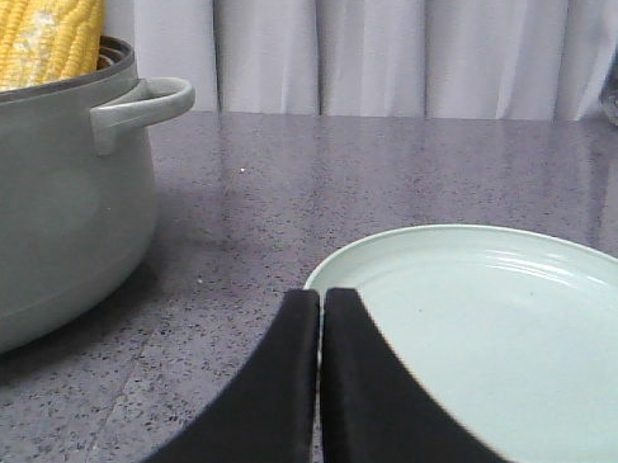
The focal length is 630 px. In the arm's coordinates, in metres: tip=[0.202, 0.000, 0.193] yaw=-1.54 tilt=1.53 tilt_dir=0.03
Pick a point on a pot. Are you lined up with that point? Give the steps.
Pot: at (37, 204)
Going straight down, the gripper lands: below the picture
Offset right in the picture ≈ -0.126 m
Offset up in the picture ≈ 0.161 m
Picture right, in the arm's axes = (cos(yaw), sin(yaw)) = (cos(-1.54), sin(-1.54)) = (0.031, -1.000)
Picture up, in the arm's axes = (-sin(yaw), cos(yaw)) = (1.000, 0.031)
Move = offset right × picture right + offset up × picture up = -0.126 × (0.031, -1.000) + 0.161 × (1.000, 0.031) = (0.157, 0.131) m
New position = tip + move = (0.202, 0.000) + (0.157, 0.131) = (0.359, 0.131) m
Length of the move = √(0.157² + 0.131²) = 0.204 m
Lined up (within 0.02 m)? 0.204 ≥ 0.02, so no
